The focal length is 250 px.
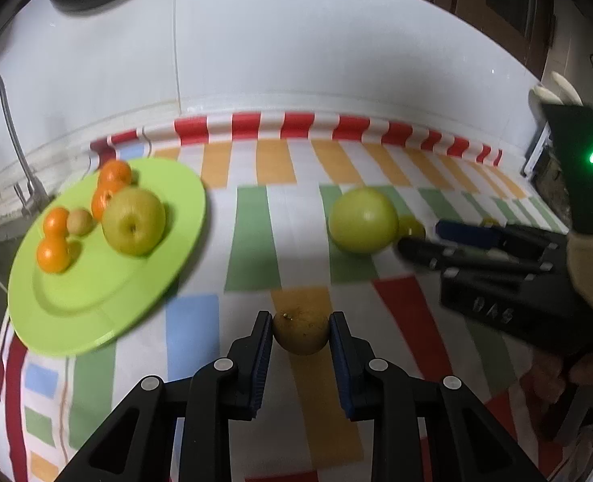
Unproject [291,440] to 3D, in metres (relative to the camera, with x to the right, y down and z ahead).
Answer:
(-0.003, 0.099, 0.094)

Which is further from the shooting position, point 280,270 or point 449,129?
point 449,129

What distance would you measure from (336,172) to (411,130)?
0.167m

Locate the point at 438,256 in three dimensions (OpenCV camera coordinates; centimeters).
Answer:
(8.6, 0.9, 13.3)

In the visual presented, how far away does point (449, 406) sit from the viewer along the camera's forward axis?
0.050m

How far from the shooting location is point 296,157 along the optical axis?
0.278 m

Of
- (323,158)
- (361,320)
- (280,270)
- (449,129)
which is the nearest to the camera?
(361,320)

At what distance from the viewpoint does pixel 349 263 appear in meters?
0.176

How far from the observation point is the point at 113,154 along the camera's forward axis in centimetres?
26.8

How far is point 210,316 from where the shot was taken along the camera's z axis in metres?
0.139

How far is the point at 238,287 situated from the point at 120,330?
80 millimetres

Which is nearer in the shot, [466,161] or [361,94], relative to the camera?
[361,94]

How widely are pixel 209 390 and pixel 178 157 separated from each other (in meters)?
0.282

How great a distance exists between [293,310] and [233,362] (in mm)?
44

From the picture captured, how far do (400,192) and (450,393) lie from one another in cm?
22.8

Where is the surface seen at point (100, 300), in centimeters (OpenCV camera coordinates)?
(-13.7, 3.9, 12.9)

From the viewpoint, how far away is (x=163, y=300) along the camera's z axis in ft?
0.467

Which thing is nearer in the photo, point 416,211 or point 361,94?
point 416,211

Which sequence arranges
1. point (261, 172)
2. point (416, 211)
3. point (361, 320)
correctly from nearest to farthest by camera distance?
point (361, 320) < point (416, 211) < point (261, 172)

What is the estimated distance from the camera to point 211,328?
0.134 metres

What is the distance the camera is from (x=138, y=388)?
57 millimetres

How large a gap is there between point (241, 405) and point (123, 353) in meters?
0.105

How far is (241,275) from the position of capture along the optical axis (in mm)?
162
